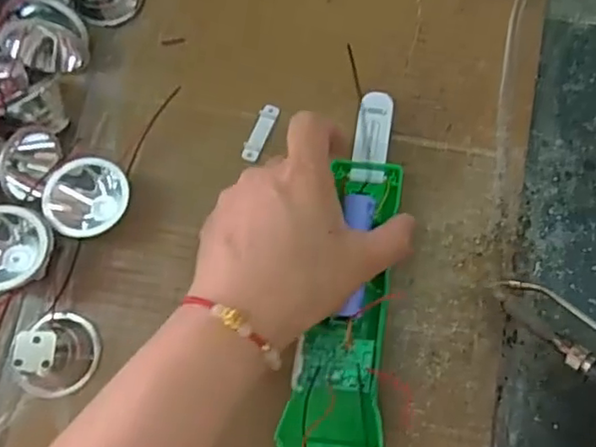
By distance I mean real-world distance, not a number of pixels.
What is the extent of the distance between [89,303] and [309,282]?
15.3 cm

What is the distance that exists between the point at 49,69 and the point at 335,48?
16.3cm

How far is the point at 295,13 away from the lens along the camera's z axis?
0.378 m

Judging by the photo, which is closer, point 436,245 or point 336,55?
point 436,245

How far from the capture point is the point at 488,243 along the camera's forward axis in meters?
0.323

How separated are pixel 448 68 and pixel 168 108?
0.550 ft

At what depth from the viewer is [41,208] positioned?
353 mm

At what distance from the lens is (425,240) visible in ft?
1.084

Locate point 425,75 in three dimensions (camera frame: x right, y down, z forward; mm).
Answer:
(78, -90, 349)

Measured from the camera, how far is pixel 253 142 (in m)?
0.363

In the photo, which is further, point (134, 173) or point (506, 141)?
point (134, 173)

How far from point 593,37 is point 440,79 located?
0.100 m

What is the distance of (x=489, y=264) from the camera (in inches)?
12.62

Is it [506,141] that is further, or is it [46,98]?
[46,98]

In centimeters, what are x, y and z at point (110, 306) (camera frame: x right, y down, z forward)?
(-10.0, 4.6, 36.2)

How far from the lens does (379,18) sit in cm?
36.4

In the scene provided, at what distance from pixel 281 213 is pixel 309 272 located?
0.029m

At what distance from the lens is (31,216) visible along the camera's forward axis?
343mm

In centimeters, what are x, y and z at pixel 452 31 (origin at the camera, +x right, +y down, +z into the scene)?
(9.6, -11.9, 35.0)

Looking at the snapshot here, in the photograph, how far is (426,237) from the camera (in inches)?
13.01

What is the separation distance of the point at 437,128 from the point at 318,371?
0.154 m
